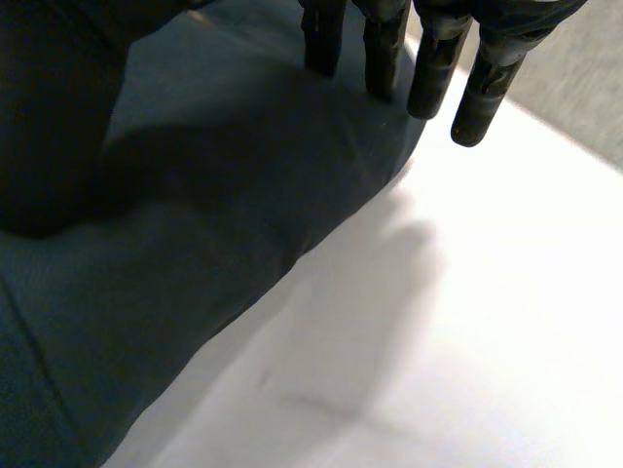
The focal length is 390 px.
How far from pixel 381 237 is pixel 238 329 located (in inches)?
3.56

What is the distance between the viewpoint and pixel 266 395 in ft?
0.377

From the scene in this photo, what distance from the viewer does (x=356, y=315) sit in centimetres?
14.9

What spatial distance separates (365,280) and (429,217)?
2.97 inches

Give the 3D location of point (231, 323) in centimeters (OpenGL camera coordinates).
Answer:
(-2.6, -3.1, -12.9)

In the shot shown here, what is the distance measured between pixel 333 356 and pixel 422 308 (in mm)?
52

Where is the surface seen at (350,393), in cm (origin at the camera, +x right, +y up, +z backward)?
(1.4, -5.3, -12.5)

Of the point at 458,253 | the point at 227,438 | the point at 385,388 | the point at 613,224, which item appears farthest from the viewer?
the point at 613,224

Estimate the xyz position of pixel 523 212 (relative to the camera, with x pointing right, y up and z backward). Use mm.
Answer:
(150, 13, -266)

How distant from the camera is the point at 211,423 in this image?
0.104 metres

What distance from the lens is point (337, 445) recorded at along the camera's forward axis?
0.111 metres

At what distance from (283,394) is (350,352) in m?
0.030

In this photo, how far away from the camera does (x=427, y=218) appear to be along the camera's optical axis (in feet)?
0.710

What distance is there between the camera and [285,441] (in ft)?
0.352

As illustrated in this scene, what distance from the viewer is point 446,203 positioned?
0.236 metres

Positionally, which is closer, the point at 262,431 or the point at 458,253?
the point at 262,431

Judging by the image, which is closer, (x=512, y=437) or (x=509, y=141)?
(x=512, y=437)

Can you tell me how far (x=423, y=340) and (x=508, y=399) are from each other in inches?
1.47

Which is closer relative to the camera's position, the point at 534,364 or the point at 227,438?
the point at 227,438

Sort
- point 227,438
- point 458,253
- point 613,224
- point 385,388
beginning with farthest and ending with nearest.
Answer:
point 613,224 > point 458,253 > point 385,388 > point 227,438

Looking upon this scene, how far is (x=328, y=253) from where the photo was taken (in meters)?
0.169

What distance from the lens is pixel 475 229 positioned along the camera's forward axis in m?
0.226

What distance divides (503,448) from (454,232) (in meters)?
0.115
